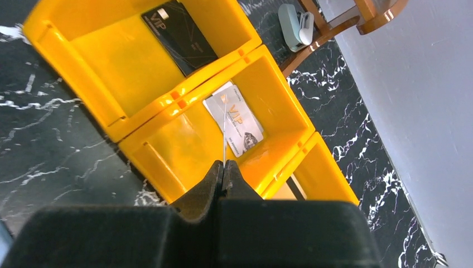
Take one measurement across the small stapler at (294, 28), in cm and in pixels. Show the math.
Actual size ~ 4.9 cm
Endpoints: (281, 28), (313, 28)
Size in pixels = 313 - 281 = 32 px
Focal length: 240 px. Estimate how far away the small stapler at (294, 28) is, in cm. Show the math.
Distance = focal length * actual size / size in pixels = 240 * 4.9 / 32 = 36.8 cm
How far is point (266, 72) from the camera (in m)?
0.278
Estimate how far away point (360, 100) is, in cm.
48.5
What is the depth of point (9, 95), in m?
0.213
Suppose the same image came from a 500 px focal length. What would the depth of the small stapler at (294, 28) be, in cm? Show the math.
Distance = focal length * actual size / size in pixels = 500 * 4.9 / 32 = 76.6 cm
